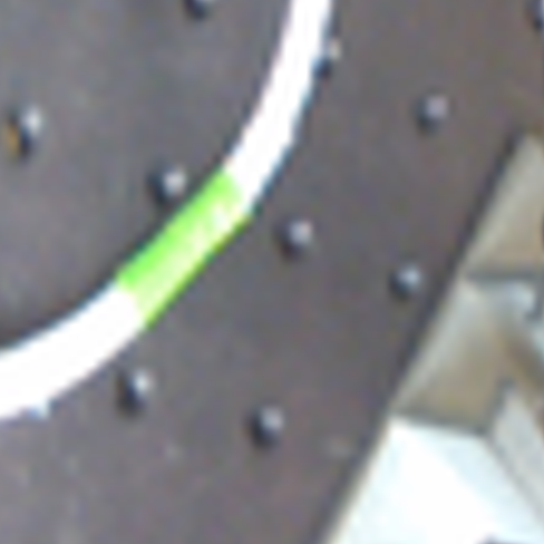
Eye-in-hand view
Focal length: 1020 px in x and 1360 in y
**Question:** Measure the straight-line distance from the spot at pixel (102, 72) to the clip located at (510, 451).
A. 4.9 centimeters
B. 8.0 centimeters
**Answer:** B.

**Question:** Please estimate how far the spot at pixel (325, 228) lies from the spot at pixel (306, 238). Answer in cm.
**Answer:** 0.4 centimeters

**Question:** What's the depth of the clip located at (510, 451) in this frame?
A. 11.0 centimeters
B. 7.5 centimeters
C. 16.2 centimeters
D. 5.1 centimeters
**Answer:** C.

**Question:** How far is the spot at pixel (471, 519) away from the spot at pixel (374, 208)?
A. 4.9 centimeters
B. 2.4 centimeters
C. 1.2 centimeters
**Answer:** A.

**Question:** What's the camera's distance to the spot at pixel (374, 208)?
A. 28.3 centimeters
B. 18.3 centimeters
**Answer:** B.

